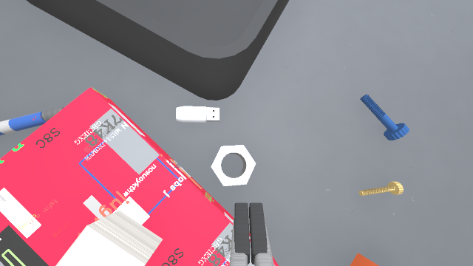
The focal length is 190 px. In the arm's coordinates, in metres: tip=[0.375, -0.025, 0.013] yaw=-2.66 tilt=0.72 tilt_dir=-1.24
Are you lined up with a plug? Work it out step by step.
Plug: pixel (197, 114)
Where the gripper would land if lowered vertically: (238, 195)
Error right in the picture ≈ -0.038 m
Error up in the picture ≈ 0.070 m
Picture right, in the arm's axes = (cos(yaw), sin(yaw)) = (cos(-2.66), sin(-2.66)) = (-0.886, -0.463)
Picture up, in the arm's axes = (-sin(yaw), cos(yaw)) = (0.463, -0.886)
Move = error right × picture right + error up × picture up = -0.038 × (-0.886, -0.463) + 0.070 × (0.463, -0.886) = (0.066, -0.044) m
Goal = tip + move = (0.375, -0.025) + (0.066, -0.044) = (0.441, -0.069) m
Length of the move = √(0.066² + (-0.044)²) = 0.079 m
Lined up (within 0.02 m)? 0.079 ≥ 0.02, so no
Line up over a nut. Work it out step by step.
Nut: pixel (247, 165)
Where the gripper would land if lowered vertically: (238, 195)
Error right in the picture ≈ 0.004 m
Error up in the picture ≈ 0.026 m
Picture right, in the arm's axes = (cos(yaw), sin(yaw)) = (cos(-2.66), sin(-2.66)) = (-0.886, -0.463)
Picture up, in the arm's axes = (-sin(yaw), cos(yaw)) = (0.463, -0.886)
Move = error right × picture right + error up × picture up = 0.004 × (-0.886, -0.463) + 0.026 × (0.463, -0.886) = (0.008, -0.025) m
Goal = tip + move = (0.375, -0.025) + (0.008, -0.025) = (0.383, -0.050) m
Length of the move = √(0.008² + (-0.025)²) = 0.026 m
Already lined up (within 0.02 m)? 0.026 ≥ 0.02, so no
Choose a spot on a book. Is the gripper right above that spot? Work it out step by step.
Book: pixel (100, 182)
Where the gripper would land if lowered vertically: (238, 195)
Error right in the picture ≈ -0.101 m
Error up in the picture ≈ 0.014 m
Picture right, in the arm's axes = (cos(yaw), sin(yaw)) = (cos(-2.66), sin(-2.66)) = (-0.886, -0.463)
Picture up, in the arm's axes = (-sin(yaw), cos(yaw)) = (0.463, -0.886)
Move = error right × picture right + error up × picture up = -0.101 × (-0.886, -0.463) + 0.014 × (0.463, -0.886) = (0.096, 0.034) m
Goal = tip + move = (0.375, -0.025) + (0.096, 0.034) = (0.471, 0.009) m
Length of the move = √(0.096² + 0.034²) = 0.102 m
Lined up (within 0.02 m)? 0.102 ≥ 0.02, so no
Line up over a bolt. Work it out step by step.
Bolt: pixel (390, 187)
Where the gripper would land if lowered vertically: (238, 195)
Error right in the picture ≈ 0.142 m
Error up in the picture ≈ 0.006 m
Picture right, in the arm's axes = (cos(yaw), sin(yaw)) = (cos(-2.66), sin(-2.66)) = (-0.886, -0.463)
Picture up, in the arm's axes = (-sin(yaw), cos(yaw)) = (0.463, -0.886)
Move = error right × picture right + error up × picture up = 0.142 × (-0.886, -0.463) + 0.006 × (0.463, -0.886) = (-0.123, -0.071) m
Goal = tip + move = (0.375, -0.025) + (-0.123, -0.071) = (0.252, -0.096) m
Length of the move = √((-0.123)² + (-0.071)²) = 0.142 m
Already lined up (within 0.02 m)? 0.142 ≥ 0.02, so no
